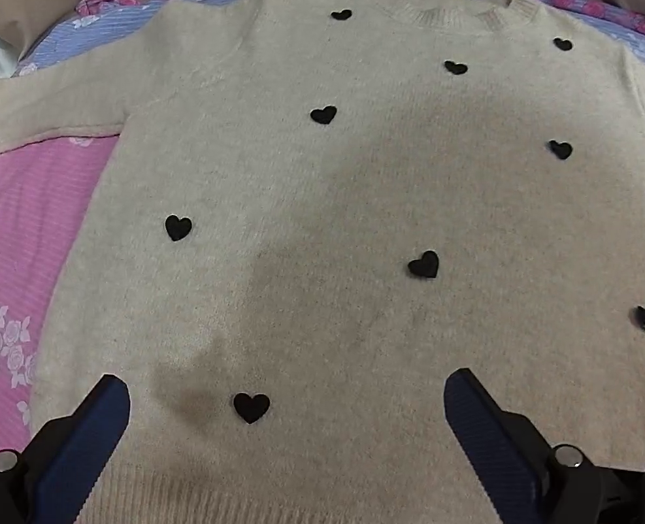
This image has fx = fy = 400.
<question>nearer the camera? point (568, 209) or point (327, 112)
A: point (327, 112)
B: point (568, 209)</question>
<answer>B</answer>
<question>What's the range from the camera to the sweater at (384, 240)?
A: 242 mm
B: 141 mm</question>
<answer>A</answer>
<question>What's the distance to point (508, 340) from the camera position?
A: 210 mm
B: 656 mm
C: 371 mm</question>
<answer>A</answer>
